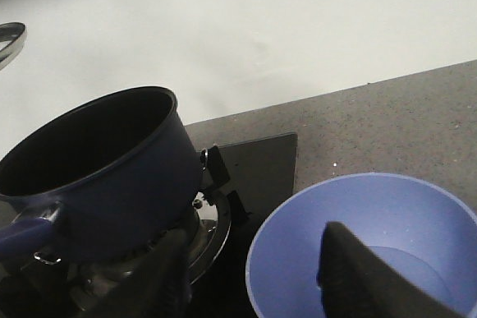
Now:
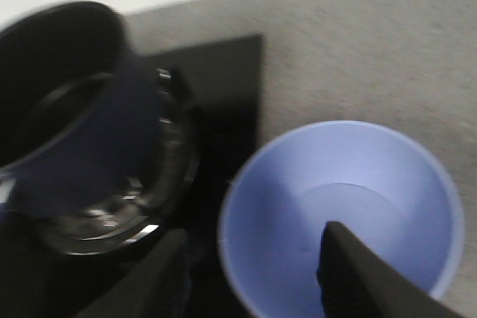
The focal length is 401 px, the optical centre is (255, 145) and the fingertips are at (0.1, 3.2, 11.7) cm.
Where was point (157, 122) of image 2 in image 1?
[195, 193]
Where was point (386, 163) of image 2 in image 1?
[414, 215]
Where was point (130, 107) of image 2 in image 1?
[174, 160]
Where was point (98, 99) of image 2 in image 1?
[149, 140]
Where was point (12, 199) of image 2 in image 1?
[59, 223]
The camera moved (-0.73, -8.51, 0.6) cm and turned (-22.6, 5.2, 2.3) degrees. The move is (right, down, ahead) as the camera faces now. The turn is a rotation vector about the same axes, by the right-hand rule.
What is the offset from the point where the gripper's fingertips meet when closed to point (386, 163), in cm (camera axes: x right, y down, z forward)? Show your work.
In image 1: (414, 215)
Lens distortion: small
With the camera's turn undone = (414, 215) rotated by (22.6, -5.2, -2.3) degrees = (374, 49)
Disparity in y = 49 - 163 = -114 px
Pixels from centre = 49 - 145 = -96 px
Depth = (focal length * move down - pixels from centre * move ahead) / disparity = (401 * (-8.51) - (-96) * 0.6) / (-114) = (-3412.51 - (-57.6)) / (-114) = -3354.91 / (-114) = 29.4 cm
Right of the camera = (x - centre x) * depth / focal length = (386 - 255) * 29.4 / 401 = 9.6 cm
Down from the camera = (y - centre y) * depth / focal length = (163 - 145) * 29.4 / 401 = 1.3 cm
From the fingertips = (right, down, depth) - fingertips = (9.6, 1.3, 29.4) - (0.1, 3.2, 11.7) = (9.5, -1.9, 17.7) cm
Would closing now pinch that exact spot? no
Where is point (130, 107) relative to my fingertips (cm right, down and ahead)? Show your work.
In image 1: (174, 160)
Lens distortion: small
With the camera's turn undone = (174, 160) rotated by (22.6, -5.2, -2.3) degrees = (125, -2)
Disparity in y = -2 - 107 = -109 px
Pixels from centre = -2 - 145 = -147 px
Depth = (focal length * move down - pixels from centre * move ahead) / disparity = (401 * (-8.51) - (-147) * 0.6) / (-109) = (-3412.51 - (-88.2)) / (-109) = -3324.31 / (-109) = 30.5 cm
Right of the camera = (x - centre x) * depth / focal length = (130 - 255) * 30.5 / 401 = -9.5 cm
Down from the camera = (y - centre y) * depth / focal length = (107 - 145) * 30.5 / 401 = -2.9 cm
From the fingertips = (right, down, depth) - fingertips = (-9.5, -2.9, 30.5) - (0.1, 3.2, 11.7) = (-9.6, -6.1, 18.8) cm
Would closing now pinch that exact spot? no
